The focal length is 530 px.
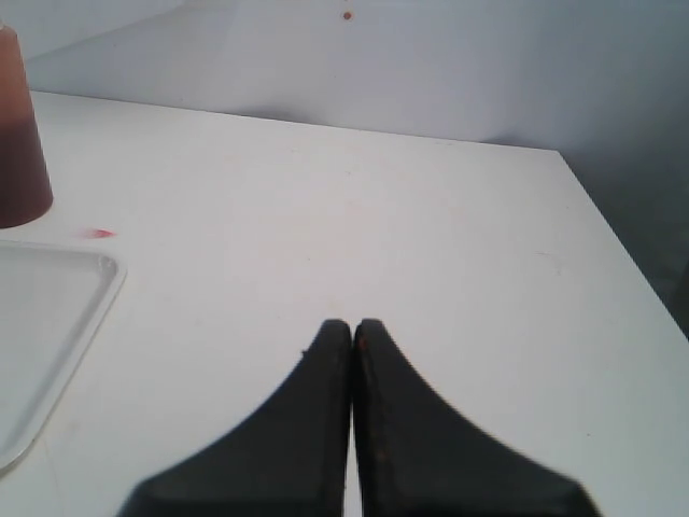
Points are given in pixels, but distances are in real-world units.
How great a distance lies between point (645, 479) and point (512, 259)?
21.1 centimetres

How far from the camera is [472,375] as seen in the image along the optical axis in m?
0.354

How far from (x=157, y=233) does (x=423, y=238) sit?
0.767 feet

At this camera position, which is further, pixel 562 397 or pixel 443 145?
pixel 443 145

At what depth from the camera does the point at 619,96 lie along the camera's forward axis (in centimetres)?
65.3

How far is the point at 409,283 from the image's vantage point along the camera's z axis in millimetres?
429

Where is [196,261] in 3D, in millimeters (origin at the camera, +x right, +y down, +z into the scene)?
(-117, 19, 422)

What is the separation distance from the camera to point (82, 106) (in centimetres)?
65.4

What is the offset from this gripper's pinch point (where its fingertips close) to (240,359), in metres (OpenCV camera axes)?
(-0.068, 0.045, 0.223)

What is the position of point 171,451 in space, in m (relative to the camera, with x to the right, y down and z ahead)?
(-0.092, 0.114, 0.285)

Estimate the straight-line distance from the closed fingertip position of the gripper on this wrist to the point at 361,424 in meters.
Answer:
0.025

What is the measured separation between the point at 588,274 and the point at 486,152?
248 millimetres

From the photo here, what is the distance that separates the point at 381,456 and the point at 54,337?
1.100ft

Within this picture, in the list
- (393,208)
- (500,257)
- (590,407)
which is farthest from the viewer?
(393,208)

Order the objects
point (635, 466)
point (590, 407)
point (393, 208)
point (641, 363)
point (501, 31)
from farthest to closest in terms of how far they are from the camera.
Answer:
point (501, 31) > point (393, 208) > point (641, 363) > point (590, 407) > point (635, 466)

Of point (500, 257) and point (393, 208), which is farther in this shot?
point (393, 208)

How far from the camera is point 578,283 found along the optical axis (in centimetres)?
45.6

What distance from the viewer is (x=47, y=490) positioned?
0.260m

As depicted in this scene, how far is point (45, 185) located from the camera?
1.478 feet

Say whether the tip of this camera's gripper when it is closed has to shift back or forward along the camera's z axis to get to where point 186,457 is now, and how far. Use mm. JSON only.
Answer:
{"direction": "forward", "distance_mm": 162}

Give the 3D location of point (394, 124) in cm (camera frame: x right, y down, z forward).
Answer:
(6.5, -14.7, 69.0)

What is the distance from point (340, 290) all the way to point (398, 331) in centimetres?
5.8

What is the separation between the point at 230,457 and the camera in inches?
2.49

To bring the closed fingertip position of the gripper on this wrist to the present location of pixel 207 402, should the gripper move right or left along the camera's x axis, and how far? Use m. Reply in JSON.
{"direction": "left", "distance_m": 0.082}

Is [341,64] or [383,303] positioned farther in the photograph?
[341,64]

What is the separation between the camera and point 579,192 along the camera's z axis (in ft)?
1.988

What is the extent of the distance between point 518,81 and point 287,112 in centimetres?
28.9
